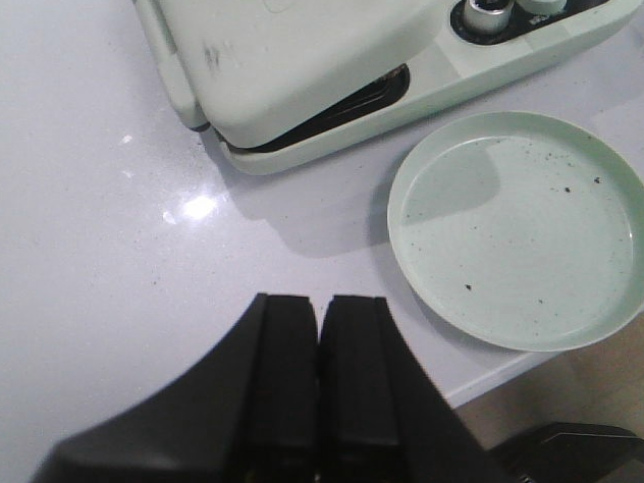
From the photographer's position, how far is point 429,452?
0.070 metres

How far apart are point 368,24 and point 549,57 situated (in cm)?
17.0

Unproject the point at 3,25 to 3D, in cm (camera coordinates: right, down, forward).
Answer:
(-31.6, -21.4, 48.8)

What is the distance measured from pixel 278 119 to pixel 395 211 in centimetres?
11.7

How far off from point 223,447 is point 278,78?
267 millimetres

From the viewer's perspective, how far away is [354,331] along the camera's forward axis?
9.9 cm

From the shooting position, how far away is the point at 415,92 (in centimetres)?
35.4

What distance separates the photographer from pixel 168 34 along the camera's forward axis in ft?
1.186

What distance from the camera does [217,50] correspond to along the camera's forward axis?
31.7 cm

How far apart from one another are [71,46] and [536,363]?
1.590ft

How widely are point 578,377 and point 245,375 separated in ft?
3.893

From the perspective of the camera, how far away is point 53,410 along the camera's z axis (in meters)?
0.348

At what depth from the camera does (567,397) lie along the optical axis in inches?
42.53

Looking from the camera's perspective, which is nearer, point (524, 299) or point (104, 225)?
point (524, 299)

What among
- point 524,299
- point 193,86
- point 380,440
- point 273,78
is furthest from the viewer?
point 524,299

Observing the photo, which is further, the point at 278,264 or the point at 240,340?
the point at 278,264

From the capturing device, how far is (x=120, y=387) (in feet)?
1.150

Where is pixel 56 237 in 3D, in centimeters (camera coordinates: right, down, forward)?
(-20.8, -0.3, 39.5)

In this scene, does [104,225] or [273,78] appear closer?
[273,78]

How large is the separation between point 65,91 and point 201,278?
0.230 metres

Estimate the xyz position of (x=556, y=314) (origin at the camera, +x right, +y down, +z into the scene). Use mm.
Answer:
(160, 49, 345)

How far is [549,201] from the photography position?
37.5cm

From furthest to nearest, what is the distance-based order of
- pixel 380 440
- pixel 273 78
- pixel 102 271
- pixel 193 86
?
pixel 102 271 > pixel 193 86 > pixel 273 78 > pixel 380 440
